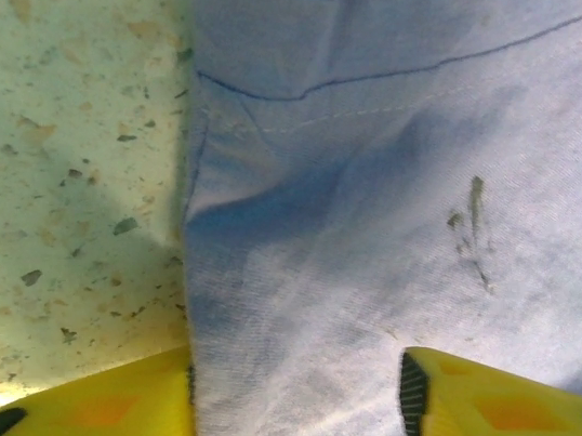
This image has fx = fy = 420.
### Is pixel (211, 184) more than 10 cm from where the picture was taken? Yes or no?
no

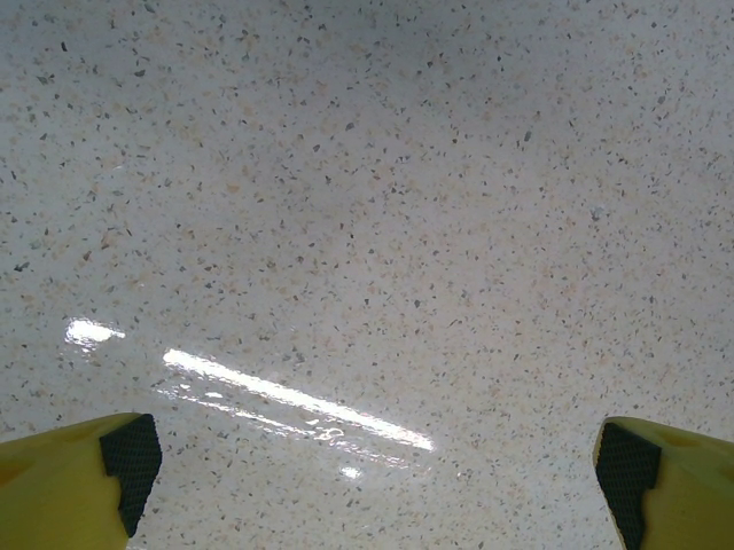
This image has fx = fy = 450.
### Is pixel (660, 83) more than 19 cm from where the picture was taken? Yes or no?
yes

